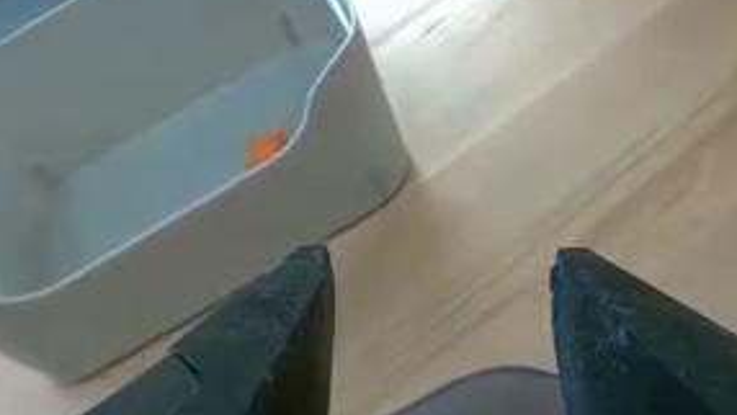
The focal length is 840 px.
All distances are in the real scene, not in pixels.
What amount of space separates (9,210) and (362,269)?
0.595ft

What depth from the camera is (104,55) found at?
392 mm

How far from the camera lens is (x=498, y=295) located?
29.5cm

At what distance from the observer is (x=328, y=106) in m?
0.285

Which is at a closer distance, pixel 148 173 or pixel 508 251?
pixel 508 251

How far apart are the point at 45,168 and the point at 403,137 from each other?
19.2 centimetres

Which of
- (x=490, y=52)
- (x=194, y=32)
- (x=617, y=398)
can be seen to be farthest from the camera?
(x=194, y=32)

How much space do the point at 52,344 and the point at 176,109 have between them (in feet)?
0.479

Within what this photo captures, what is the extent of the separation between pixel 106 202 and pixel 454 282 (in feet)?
0.618

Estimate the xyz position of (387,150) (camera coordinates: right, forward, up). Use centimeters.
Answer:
(0.8, 32.0, 2.2)

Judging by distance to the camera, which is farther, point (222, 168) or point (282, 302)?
point (222, 168)

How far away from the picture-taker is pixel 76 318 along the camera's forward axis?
1.027ft

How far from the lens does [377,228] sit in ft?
1.089

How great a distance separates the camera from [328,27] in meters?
0.401

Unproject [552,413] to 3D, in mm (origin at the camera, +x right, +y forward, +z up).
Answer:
(41, 187, -45)

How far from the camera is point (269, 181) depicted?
299mm

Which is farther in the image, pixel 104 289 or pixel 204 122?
pixel 204 122

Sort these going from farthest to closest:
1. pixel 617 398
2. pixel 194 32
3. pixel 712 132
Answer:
pixel 194 32 > pixel 712 132 > pixel 617 398

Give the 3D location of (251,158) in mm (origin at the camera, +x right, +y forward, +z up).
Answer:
(-53, 380, 23)

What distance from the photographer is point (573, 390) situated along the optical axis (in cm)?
9.8

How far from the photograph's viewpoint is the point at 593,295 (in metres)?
0.090

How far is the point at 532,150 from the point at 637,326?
0.250 m

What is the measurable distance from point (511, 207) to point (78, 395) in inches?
7.34
